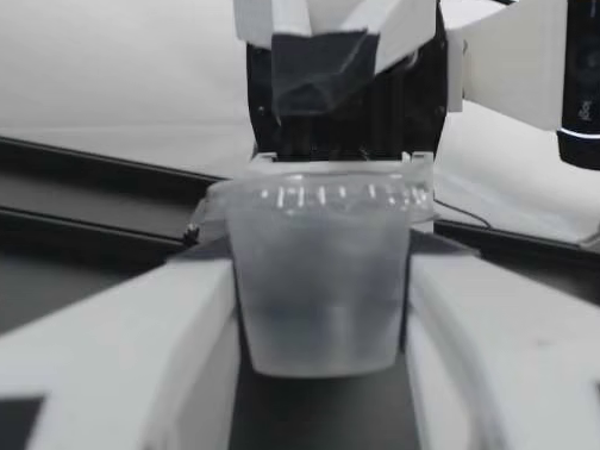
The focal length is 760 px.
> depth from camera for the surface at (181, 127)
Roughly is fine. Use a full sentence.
The scene depth at the surface at (181, 127) is 85 cm.
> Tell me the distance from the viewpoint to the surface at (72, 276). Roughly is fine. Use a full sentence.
The depth of the surface at (72, 276) is 51 cm.
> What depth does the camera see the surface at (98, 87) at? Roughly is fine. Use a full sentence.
The surface at (98, 87) is at a depth of 82 cm.
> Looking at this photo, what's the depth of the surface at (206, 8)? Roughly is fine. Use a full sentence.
The distance from the camera to the surface at (206, 8) is 80 cm.
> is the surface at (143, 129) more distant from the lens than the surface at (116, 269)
Yes
